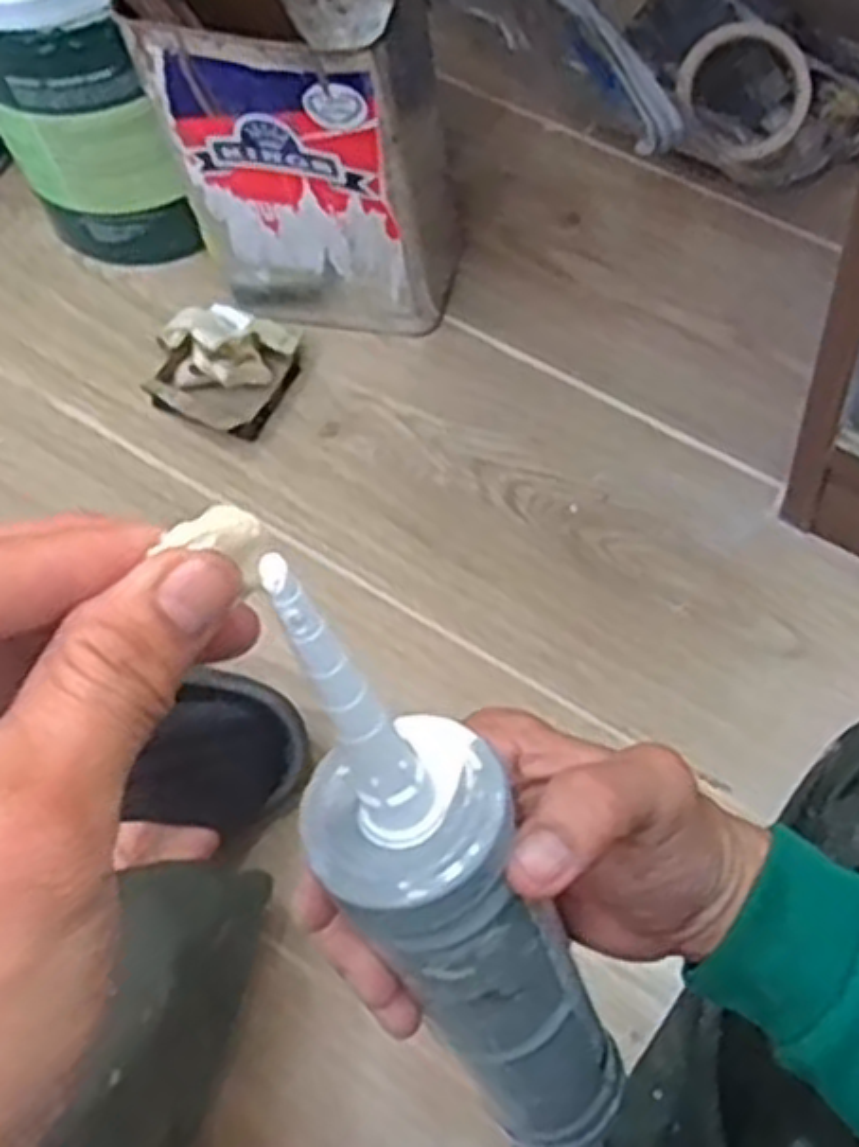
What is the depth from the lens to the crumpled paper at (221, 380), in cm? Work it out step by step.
Edges: (157, 337), (288, 388)
Real size parallel to the image plane ~ 9.5 cm
Apparent size = sqrt((288 - 157)**2 + (388 - 337)**2) = 141 px
Focal length ~ 1210 px
Distance from the camera = focal length * real size / apparent size = 1210 * 9.5 / 141 = 81.5 cm
